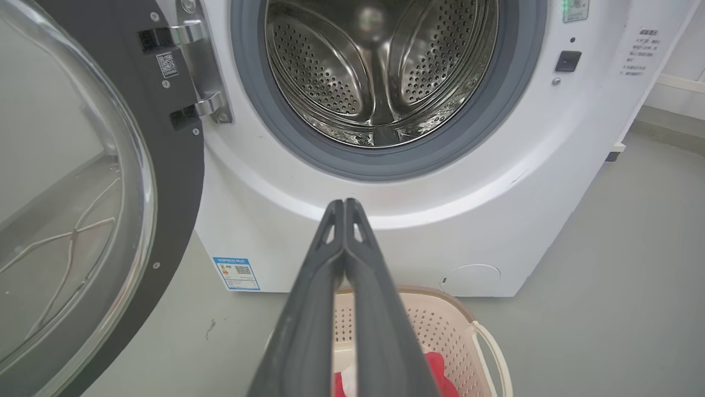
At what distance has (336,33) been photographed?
62.5 centimetres

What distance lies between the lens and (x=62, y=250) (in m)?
0.224

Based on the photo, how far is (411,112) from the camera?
2.440ft

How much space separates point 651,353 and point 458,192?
521 mm

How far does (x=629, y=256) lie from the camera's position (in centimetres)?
67.1

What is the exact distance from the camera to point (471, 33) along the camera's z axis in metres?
0.635

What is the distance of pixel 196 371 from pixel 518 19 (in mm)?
714

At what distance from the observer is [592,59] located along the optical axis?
0.959ft

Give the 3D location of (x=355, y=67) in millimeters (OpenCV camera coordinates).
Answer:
(12, -304, 672)

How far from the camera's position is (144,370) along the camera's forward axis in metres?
0.486

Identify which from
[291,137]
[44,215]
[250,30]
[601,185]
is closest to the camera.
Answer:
[44,215]

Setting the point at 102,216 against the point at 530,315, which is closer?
the point at 102,216

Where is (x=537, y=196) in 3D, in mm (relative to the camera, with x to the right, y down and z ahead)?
(272, 8, 393)

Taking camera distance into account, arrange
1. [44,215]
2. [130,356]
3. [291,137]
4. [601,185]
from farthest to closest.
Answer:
[601,185] → [130,356] → [291,137] → [44,215]

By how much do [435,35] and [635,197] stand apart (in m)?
0.860

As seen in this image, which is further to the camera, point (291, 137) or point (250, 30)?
point (291, 137)

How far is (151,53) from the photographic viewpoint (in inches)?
9.59

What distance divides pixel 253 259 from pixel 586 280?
2.455 feet

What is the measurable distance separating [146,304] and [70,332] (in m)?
0.086

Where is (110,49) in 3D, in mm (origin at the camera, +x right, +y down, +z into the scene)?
(-194, -114, 212)

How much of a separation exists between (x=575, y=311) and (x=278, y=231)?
63.8 centimetres

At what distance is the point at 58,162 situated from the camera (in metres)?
0.203

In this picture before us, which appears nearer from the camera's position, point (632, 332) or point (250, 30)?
point (250, 30)
